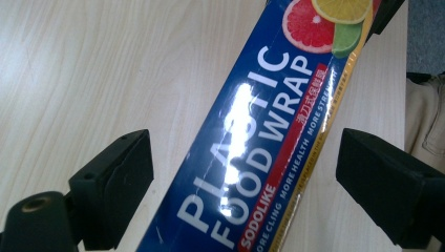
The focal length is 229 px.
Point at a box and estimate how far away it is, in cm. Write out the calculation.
Pixel: (252, 146)
Opposite edges: (214, 103), (317, 157)
Span in pixels = √((317 − 214)² + (157 − 103)²) = 116 px
Real span ≈ 5.0 cm
Depth = focal length × real span ÷ span in pixels = 229 × 5.0 ÷ 116 = 9.9 cm
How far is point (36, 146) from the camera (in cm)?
22.5
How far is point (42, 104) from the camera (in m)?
0.234
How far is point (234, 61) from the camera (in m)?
0.244
